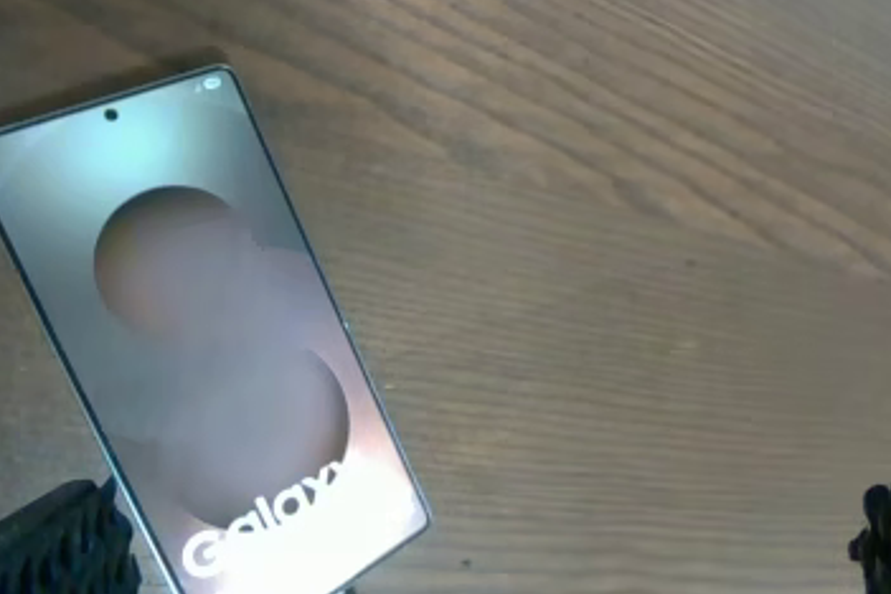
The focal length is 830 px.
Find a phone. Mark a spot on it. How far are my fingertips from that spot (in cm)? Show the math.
Where the fingertips would meet: pixel (506, 532), depth ≈ 9.5 cm
Phone: pixel (133, 196), depth ≈ 23.4 cm
Ahead = object depth − fingertip depth = 23.4 − 9.5 = 13.9 cm
Right of the fingertips ≈ -10.8 cm
Down from the fingertips ≈ -4.6 cm
Total distance = √(ahead² + right² + down²) = √(13.9² + (-10.8)² + (-4.6)²) = 18.2 cm
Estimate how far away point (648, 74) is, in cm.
37.2
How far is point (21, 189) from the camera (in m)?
0.22
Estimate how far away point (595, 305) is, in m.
0.34
